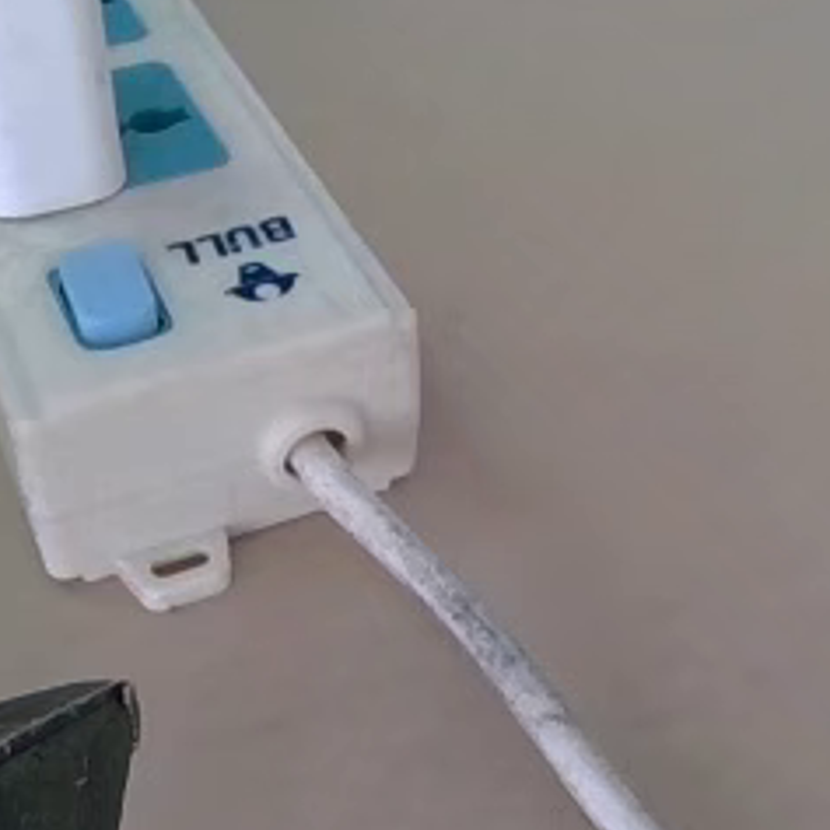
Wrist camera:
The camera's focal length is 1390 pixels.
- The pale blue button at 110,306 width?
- 1.3 cm
